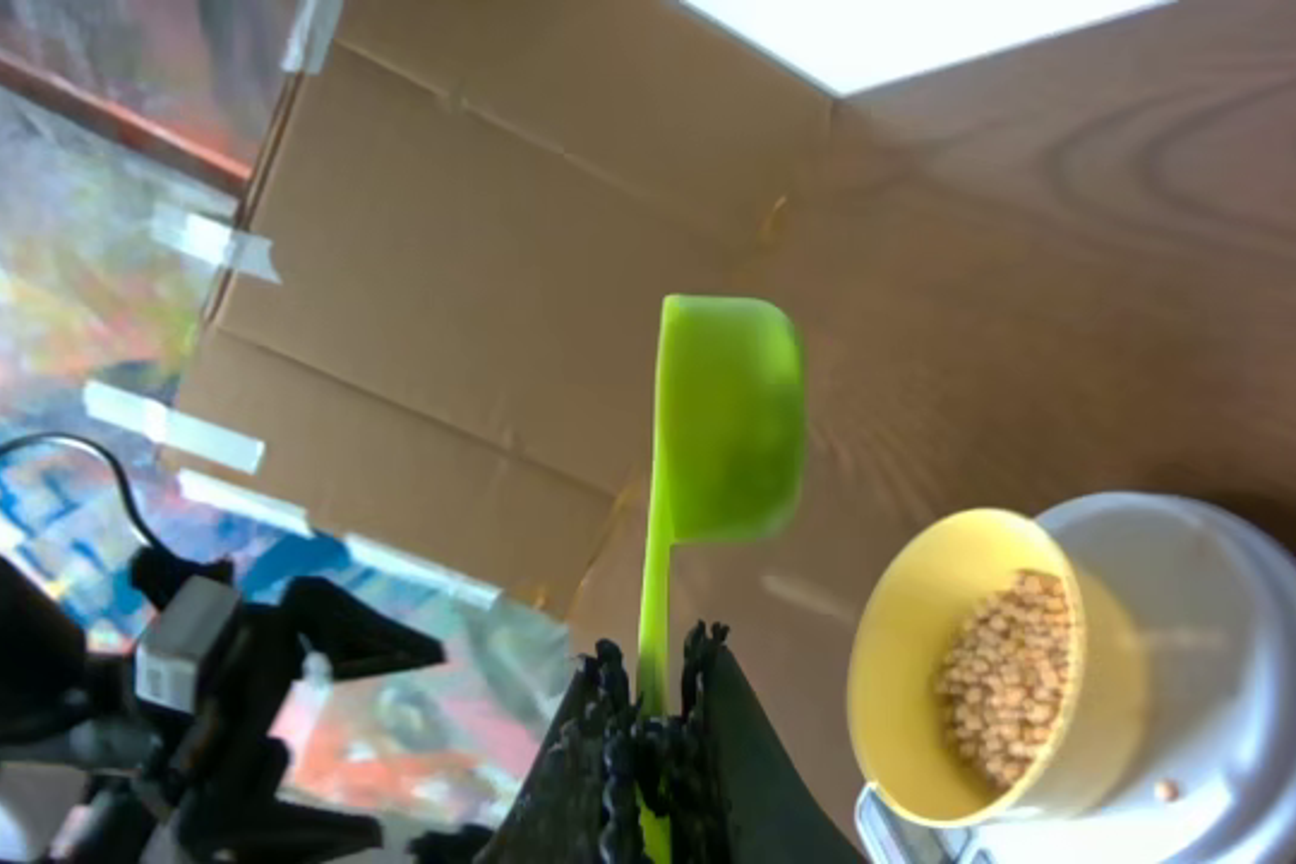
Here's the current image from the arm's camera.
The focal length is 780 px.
Would cropping away the left half of the photo leave the part of the scale at (1251, 740) in it?
yes
Where would the scale at (1251, 740) land, top or bottom, once the image is given a quarter-turn clockwise?
bottom
Poking the pale yellow bowl at (958, 565) so it moves toward the image's vertical centre line: right or left side?
right
